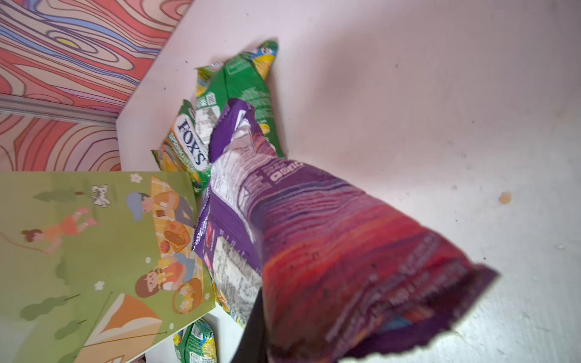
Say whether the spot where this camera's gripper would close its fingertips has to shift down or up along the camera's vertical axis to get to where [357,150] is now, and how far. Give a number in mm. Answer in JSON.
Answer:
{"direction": "up", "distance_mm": 77}

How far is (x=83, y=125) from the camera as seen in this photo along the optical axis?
0.643 meters

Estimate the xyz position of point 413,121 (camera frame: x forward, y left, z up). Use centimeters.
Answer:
(16.6, -11.0, 4.6)

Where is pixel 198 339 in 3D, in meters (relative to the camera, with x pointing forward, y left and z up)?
(0.347, 0.137, -0.255)

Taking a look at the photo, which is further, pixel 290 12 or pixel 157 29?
pixel 157 29

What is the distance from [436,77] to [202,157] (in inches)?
11.51

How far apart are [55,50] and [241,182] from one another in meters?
0.632

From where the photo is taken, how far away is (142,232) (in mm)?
260

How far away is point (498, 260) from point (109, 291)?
0.349 meters

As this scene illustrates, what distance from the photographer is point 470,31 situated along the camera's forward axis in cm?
14.4

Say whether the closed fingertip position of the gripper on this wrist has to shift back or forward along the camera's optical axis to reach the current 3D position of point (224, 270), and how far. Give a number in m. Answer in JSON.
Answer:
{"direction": "forward", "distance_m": 0.028}

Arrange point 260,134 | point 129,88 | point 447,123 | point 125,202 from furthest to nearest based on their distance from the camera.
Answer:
point 129,88 → point 125,202 → point 447,123 → point 260,134

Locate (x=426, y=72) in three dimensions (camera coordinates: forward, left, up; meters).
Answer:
(0.159, -0.116, 0.080)

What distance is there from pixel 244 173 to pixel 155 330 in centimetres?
26.9

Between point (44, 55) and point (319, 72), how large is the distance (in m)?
0.617

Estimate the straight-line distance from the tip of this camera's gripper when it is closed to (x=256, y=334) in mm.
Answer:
31

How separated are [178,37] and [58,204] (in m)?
0.340

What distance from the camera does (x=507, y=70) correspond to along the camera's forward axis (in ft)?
0.439

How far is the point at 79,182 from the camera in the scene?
0.229m

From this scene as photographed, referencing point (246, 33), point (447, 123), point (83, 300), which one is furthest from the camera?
point (246, 33)

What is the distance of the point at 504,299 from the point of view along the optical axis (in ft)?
0.454

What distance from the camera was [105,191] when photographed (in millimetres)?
244

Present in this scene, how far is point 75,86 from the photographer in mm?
544

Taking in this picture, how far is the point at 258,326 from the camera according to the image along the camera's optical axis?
6.7 centimetres

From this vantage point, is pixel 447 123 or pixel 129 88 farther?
pixel 129 88

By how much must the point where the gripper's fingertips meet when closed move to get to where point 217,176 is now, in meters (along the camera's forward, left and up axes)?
(0.028, 0.036, 0.053)

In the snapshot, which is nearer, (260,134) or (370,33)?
(260,134)
